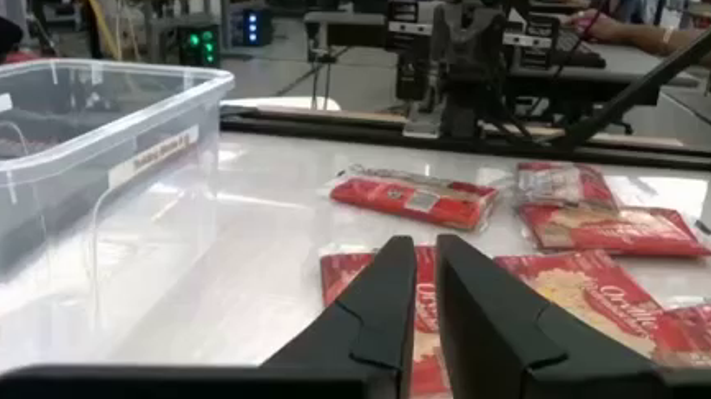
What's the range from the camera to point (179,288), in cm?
The depth is 43.0 cm.
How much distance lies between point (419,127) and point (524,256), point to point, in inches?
14.6 in
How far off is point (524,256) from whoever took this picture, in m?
The depth is 0.455 m.
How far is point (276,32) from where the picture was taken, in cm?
It's about 591.9 cm away.
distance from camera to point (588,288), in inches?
Somewhere near 16.1 in.
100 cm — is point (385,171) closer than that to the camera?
Yes
